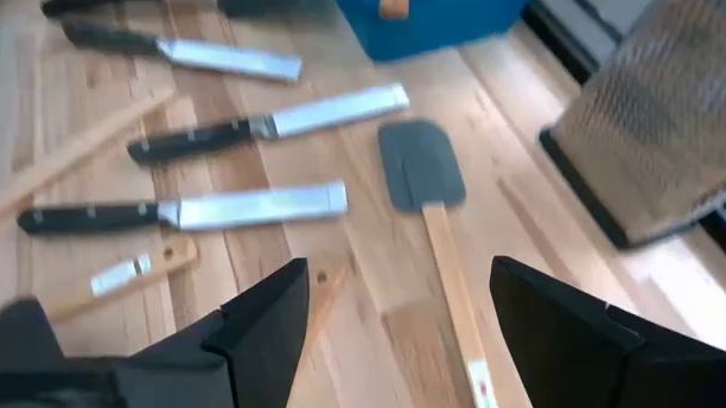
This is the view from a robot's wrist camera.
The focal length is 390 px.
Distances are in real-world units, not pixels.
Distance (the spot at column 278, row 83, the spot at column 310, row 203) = 14.2 centimeters
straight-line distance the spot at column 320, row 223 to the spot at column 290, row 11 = 26.4 centimeters
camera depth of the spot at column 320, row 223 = 30.1 centimeters
